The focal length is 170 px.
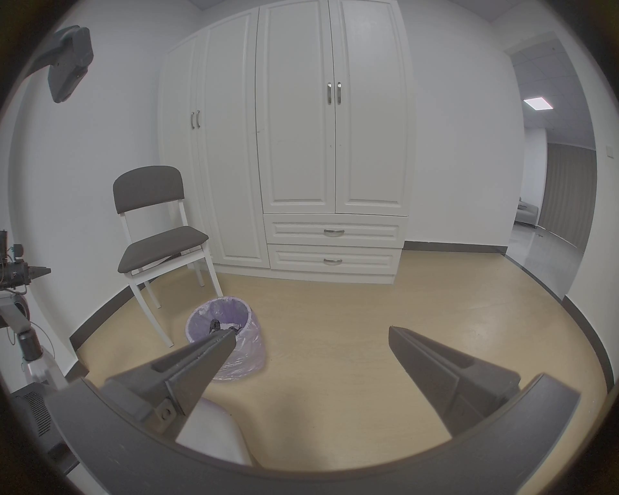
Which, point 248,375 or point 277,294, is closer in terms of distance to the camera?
point 248,375

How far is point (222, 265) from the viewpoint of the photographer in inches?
45.02

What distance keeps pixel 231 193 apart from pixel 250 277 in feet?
1.895

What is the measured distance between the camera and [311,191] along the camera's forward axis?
83.2cm

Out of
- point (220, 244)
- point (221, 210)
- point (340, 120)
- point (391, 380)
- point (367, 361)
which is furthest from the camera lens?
point (220, 244)

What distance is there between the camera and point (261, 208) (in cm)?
90.6

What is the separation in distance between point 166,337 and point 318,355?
68.8 cm

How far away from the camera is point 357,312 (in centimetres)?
81.0

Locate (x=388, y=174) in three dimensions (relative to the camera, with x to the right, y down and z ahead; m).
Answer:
(0.393, -0.361, 0.732)

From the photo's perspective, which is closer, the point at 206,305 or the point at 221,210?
the point at 206,305

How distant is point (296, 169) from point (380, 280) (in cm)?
81.5

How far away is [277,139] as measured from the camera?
0.739m

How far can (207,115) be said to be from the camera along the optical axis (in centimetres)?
70.6

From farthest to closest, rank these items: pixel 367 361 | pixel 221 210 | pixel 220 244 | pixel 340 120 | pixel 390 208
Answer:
1. pixel 220 244
2. pixel 221 210
3. pixel 390 208
4. pixel 340 120
5. pixel 367 361

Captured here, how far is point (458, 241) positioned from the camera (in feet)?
4.261

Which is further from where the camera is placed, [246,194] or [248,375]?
[246,194]

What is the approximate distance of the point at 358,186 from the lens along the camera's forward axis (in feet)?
2.574

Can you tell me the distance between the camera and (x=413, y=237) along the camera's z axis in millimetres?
1381

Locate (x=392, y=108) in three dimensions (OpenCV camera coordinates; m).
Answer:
(0.396, -0.657, 0.591)

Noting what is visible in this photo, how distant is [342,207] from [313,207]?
154 millimetres

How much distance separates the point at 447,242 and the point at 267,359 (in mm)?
1755

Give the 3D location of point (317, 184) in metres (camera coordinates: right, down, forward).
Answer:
(0.042, -0.319, 0.812)

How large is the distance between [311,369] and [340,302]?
41.5cm
